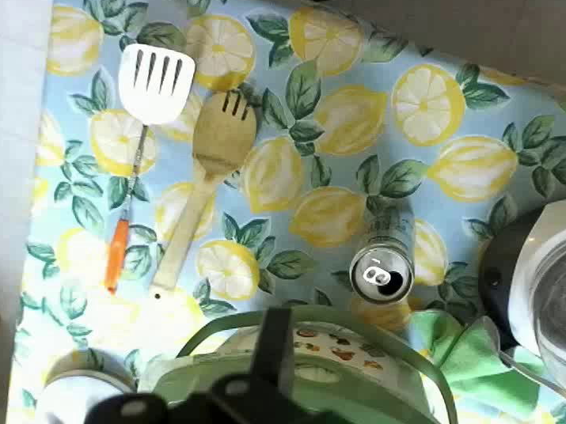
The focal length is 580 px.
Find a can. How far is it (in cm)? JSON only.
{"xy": [382, 260], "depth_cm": 49.1}
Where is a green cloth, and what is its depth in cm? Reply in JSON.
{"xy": [460, 347], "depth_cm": 62.8}
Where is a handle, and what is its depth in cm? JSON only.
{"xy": [119, 243], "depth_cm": 69.1}
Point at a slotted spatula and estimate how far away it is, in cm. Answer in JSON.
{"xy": [157, 69], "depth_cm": 59.4}
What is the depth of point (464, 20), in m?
1.232
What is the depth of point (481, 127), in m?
0.587
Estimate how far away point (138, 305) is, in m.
0.716
